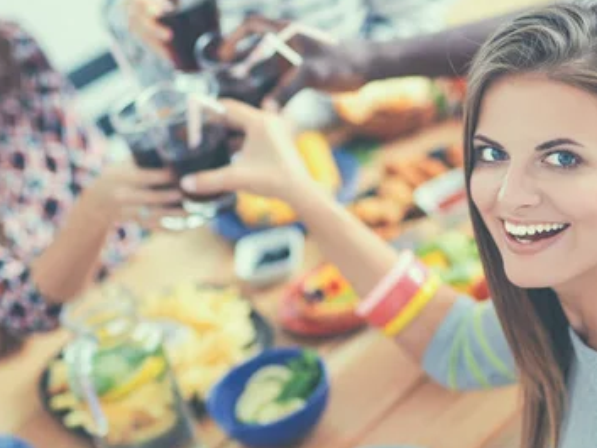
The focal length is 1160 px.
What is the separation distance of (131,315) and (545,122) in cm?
70

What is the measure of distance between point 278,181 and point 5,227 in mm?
926

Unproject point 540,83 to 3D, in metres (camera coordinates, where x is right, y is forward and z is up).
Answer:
(0.22, 1.09, 0.13)

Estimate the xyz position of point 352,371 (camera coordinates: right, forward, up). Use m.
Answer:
(0.08, 1.68, -0.21)

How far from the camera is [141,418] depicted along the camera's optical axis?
5.01ft

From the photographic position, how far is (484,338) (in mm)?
1460

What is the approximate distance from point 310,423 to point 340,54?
61 centimetres

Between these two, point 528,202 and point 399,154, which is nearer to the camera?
point 528,202

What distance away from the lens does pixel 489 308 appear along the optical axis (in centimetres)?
147

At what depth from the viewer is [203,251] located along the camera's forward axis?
209cm

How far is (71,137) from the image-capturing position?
251cm

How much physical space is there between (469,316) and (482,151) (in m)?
0.39

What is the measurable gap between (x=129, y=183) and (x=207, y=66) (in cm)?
23

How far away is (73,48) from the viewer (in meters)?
4.77

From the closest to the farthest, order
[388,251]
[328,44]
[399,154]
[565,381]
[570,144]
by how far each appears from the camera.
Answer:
[570,144]
[565,381]
[388,251]
[328,44]
[399,154]

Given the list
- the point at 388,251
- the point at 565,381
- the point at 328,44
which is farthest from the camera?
the point at 328,44

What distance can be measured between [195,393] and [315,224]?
31cm

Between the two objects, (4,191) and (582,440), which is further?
(4,191)

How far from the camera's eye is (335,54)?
1.85m

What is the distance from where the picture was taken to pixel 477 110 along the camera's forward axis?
1.15m

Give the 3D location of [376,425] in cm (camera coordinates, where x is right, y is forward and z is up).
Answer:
(10, 157, -27)

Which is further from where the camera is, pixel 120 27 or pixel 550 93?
pixel 120 27

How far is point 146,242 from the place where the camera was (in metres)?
2.19
